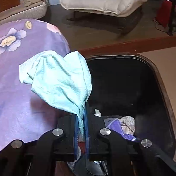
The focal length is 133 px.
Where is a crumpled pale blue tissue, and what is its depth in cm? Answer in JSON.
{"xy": [60, 76], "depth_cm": 11.6}
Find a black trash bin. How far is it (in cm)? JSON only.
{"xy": [168, 107], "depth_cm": 20.6}
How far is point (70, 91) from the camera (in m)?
0.112
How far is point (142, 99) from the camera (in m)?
0.343
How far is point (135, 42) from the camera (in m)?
1.132
